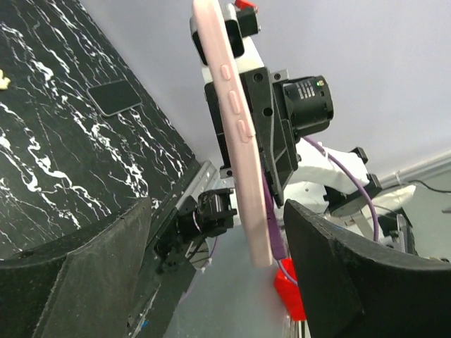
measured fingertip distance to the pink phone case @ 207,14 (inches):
3.6
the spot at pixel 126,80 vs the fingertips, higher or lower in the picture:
higher
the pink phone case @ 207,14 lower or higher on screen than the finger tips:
higher
